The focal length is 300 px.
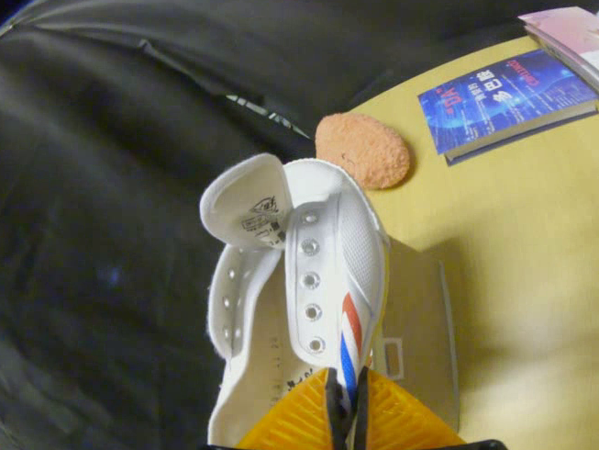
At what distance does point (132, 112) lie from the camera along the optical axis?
55.6 cm

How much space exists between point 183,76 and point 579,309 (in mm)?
904

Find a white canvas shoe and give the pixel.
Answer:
[305, 282]

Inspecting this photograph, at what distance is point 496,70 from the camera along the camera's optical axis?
34.8 cm

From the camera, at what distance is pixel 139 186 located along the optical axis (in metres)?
0.533

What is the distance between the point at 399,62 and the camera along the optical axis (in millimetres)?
611

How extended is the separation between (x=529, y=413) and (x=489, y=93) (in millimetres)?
493

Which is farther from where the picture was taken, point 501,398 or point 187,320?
point 187,320

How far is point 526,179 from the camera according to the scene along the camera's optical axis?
0.984 feet

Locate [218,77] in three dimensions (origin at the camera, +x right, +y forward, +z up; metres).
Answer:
(-0.222, 0.670, 0.434)

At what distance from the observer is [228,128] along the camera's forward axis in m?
0.695

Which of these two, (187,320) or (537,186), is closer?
(537,186)

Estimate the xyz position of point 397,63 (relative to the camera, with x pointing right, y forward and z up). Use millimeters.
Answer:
(216, 615, 465)

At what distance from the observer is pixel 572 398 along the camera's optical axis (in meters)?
0.153

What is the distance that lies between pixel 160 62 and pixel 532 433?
104.0 cm

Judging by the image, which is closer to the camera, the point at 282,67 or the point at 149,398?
the point at 149,398

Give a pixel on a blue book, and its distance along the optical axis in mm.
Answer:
[505,98], 321 mm

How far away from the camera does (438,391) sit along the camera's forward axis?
23.8cm

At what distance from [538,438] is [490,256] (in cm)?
26.1
